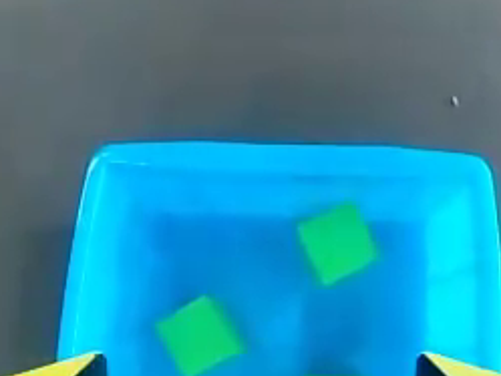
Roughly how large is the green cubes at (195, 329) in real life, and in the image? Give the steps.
Actual size ≈ 3.2 cm
Opposite edges: (184, 306), (215, 367)
Apparent size = √((215 - 184)² + (367 - 306)²) = 68 px
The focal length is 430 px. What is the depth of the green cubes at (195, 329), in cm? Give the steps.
Distance = focal length · actual size / apparent size = 430 · 3.2 / 68 = 20.2 cm
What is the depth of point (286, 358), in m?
0.209
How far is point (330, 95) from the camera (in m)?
0.252
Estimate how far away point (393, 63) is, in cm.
25.7
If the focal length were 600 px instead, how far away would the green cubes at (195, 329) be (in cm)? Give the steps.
Distance = focal length · actual size / apparent size = 600 · 3.2 / 68 = 28.2 cm
